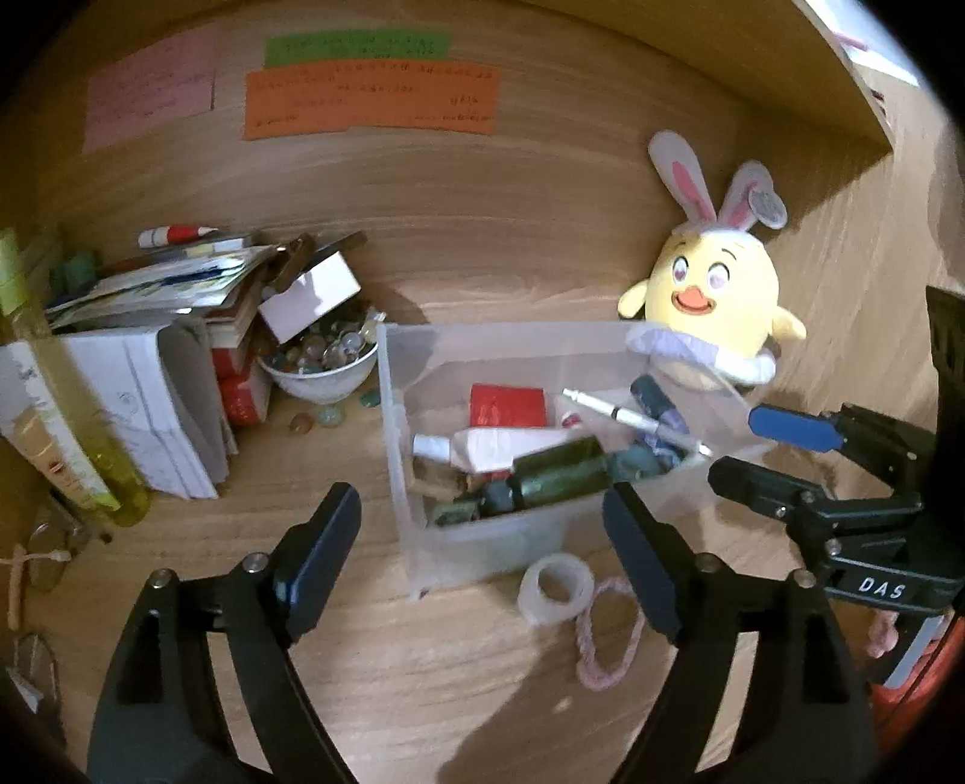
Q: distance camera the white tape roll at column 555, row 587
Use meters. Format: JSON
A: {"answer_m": 0.195}
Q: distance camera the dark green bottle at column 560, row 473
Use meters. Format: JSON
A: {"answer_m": 0.202}
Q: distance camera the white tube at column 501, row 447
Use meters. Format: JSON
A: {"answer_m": 0.243}
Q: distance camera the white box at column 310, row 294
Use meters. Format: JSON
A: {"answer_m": 0.236}
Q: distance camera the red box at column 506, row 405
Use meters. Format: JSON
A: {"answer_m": 0.271}
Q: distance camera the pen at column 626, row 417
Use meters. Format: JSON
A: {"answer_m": 0.289}
